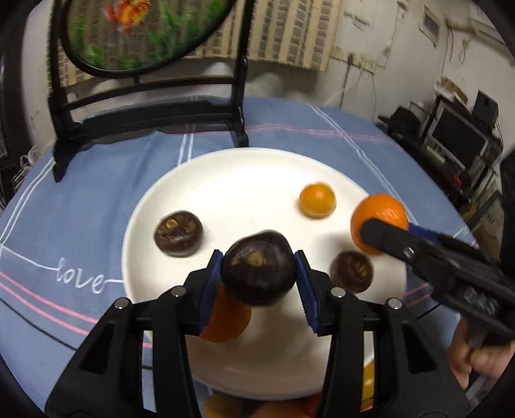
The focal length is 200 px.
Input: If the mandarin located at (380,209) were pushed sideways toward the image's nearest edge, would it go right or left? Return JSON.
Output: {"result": "right"}
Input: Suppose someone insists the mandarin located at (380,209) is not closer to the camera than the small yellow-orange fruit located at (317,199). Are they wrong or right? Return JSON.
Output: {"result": "wrong"}
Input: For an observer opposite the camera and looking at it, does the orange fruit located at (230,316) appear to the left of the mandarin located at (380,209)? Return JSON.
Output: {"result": "no"}
